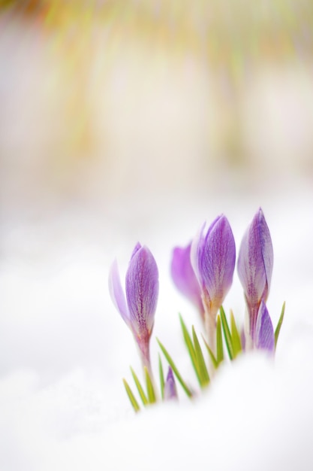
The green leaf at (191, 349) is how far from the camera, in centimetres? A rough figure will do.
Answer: The depth is 30 centimetres.
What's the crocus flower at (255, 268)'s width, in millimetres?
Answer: 15 millimetres
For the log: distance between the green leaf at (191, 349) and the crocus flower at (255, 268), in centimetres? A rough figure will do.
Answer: approx 5 centimetres
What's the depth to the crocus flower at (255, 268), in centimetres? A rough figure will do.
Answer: Around 28 centimetres.
